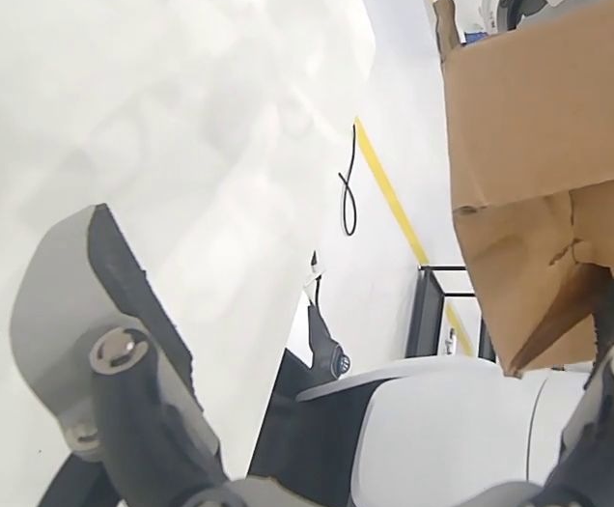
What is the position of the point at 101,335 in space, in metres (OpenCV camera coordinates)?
(-0.035, 0.014, 0.086)

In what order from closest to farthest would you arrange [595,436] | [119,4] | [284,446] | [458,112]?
[595,436]
[458,112]
[119,4]
[284,446]

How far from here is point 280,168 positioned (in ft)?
1.36

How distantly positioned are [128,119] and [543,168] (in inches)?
9.56

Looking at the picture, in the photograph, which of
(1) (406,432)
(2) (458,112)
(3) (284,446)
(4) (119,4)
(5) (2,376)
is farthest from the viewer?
(3) (284,446)

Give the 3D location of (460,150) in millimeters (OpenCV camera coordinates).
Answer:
(39, -26, 113)

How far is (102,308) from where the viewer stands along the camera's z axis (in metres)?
0.09

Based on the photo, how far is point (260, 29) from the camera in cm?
38.1

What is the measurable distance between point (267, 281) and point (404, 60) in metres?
2.39

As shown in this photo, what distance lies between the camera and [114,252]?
0.319 ft

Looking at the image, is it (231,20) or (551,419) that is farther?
(551,419)

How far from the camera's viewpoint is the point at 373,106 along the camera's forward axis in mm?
2106

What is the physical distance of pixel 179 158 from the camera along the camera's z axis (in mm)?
309

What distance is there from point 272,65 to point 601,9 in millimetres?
308

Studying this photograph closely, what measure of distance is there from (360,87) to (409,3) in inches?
95.36

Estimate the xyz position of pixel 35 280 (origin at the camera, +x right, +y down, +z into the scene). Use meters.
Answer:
(-0.047, 0.005, 0.089)

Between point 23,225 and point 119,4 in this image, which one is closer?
point 23,225

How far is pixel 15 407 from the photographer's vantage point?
22.5cm

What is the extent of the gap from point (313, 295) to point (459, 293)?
160.1 centimetres

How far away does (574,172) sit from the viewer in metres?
0.09

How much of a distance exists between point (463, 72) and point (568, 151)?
5.3 centimetres

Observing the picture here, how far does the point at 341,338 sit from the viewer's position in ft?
6.02

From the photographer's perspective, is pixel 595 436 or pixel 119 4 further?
pixel 119 4
